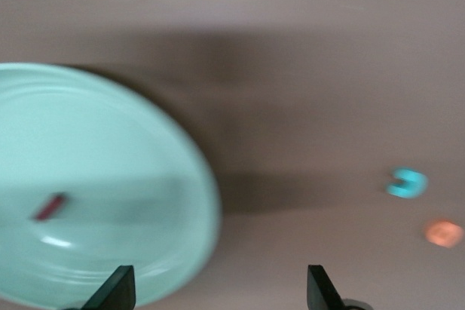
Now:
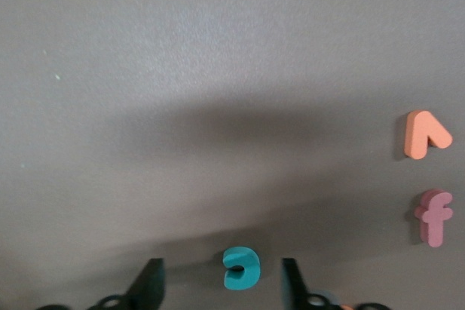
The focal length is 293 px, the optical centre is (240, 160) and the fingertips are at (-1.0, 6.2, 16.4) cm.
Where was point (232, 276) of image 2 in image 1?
[400, 186]
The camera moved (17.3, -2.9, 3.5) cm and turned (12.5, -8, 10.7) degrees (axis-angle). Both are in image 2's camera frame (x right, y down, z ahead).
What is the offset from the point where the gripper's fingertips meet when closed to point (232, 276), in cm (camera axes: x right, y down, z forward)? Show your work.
In image 1: (400, 186)
Lens distortion: small
Corrected for the turn = (400, 186) rotated by (-12.5, 8, -10.7) degrees = (474, 219)
Parallax in x = 474 − 232 = 242 px
Pixels from centre = 474 − 240 = 234 px
Depth = (focal length × move right − pixels from centre × move ahead) ÷ parallax = (293 × 17.3 − 234 × 3.5) ÷ 242 = (5068.9 − 819) ÷ 242 = 4249.9 ÷ 242 = 17.6 cm
Right of the camera = (x − centre x) × depth ÷ focal length = (232 − 240) × 17.6 ÷ 293 = -0.5 cm
Down from the camera = (y − centre y) × depth ÷ focal length = (276 − 160) × 17.6 ÷ 293 = 7.0 cm
From the fingertips = (right, down, depth) − fingertips = (-0.5, 7.0, 17.6) − (-1.0, 6.2, 16.4) = (0.5, 0.8, 1.2) cm
Would the fingertips close on that exact spot? maybe
